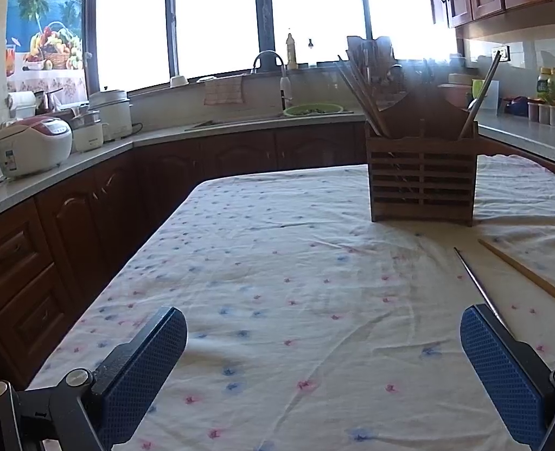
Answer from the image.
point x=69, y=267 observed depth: 103.8 cm
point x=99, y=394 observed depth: 6.4 cm
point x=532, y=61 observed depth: 109.9 cm
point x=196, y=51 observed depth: 201.7 cm
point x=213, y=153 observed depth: 150.8 cm
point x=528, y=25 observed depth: 101.1 cm
